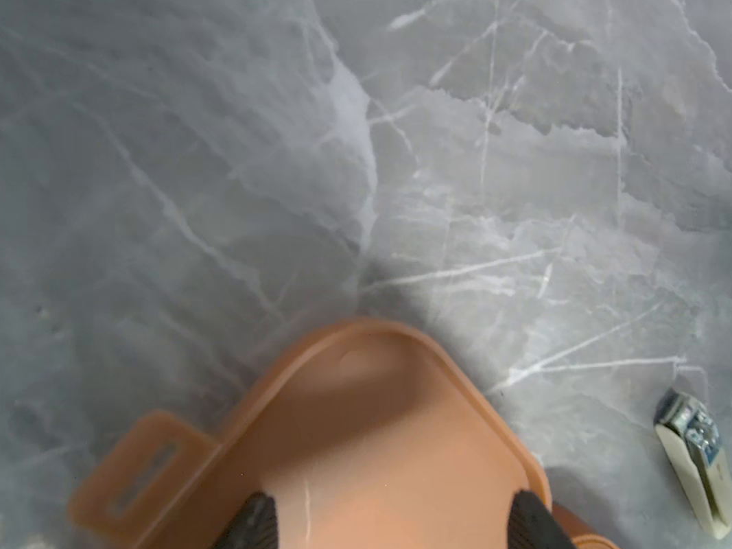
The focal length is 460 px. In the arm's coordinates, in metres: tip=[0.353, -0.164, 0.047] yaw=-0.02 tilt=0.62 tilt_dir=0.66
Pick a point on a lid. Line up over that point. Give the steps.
Lid: pixel (370, 446)
Spot straight below the gripper: (355, 460)
Error right in the image ≈ 0.004 m
Error up in the image ≈ 0.003 m
Image right, in the arm's axes = (cos(yaw), sin(yaw)) = (cos(-0.02), sin(-0.02)) = (1.000, -0.020)
Image up, in the arm's axes = (-sin(yaw), cos(yaw)) = (0.020, 1.000)
Move = error right * image right + error up * image up = 0.004 * (1.000, -0.020) + 0.003 * (0.020, 1.000) = (0.004, 0.003) m
Goal = tip + move = (0.353, -0.164) + (0.004, 0.003) = (0.357, -0.161) m
Distance to move = sqrt(0.004^2 + 0.003^2) = 0.005 m
Lined up before moving (within 0.02 m)? 0.005 < 0.02, so yes
